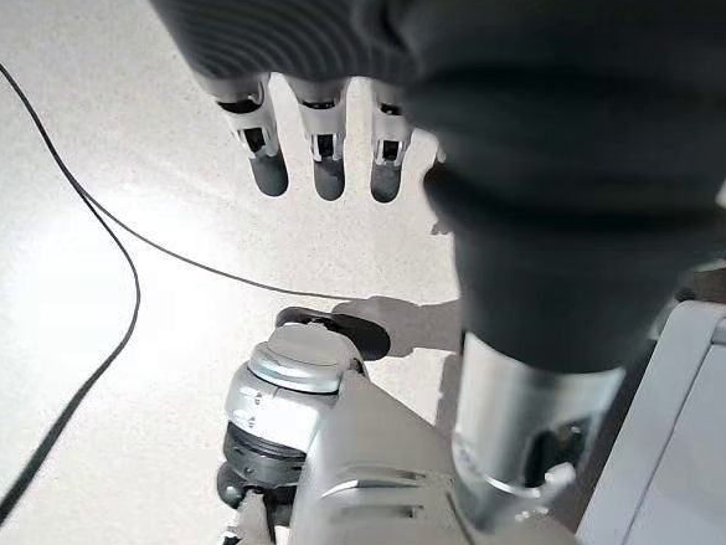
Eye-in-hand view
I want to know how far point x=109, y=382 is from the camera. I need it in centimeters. About 58.6 centimeters
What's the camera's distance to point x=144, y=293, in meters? About 0.590 meters
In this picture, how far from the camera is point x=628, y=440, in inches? About 24.5 inches
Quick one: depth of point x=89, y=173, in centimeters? About 57.8 centimeters
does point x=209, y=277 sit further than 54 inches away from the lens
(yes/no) No
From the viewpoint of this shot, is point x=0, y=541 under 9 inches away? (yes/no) No
